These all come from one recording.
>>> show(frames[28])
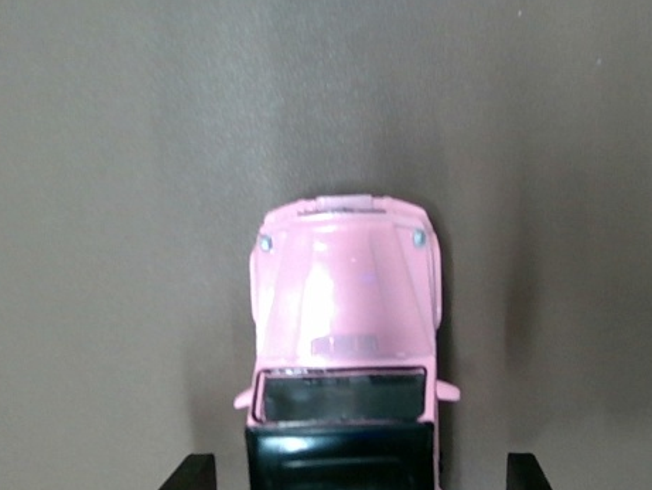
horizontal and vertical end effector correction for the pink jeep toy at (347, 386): 0.00 metres to the left, 0.03 metres up.
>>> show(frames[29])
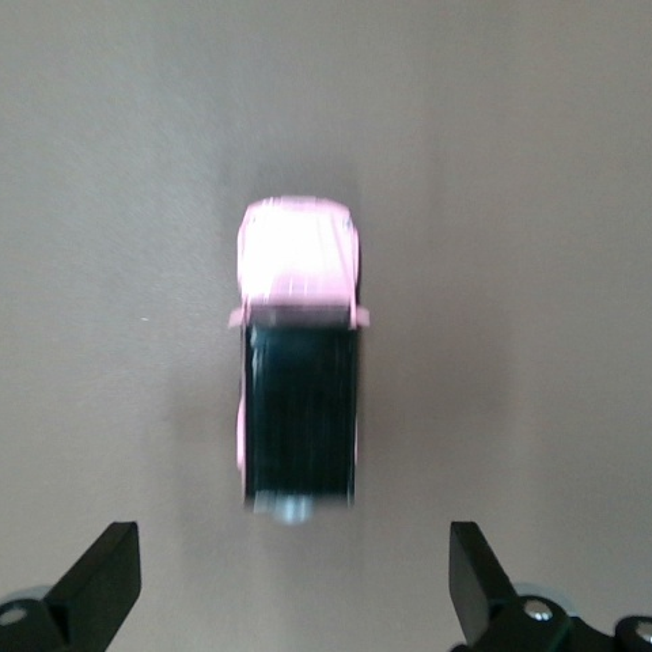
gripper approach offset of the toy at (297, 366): 0.03 metres.
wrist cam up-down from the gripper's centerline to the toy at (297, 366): 0.05 metres up.
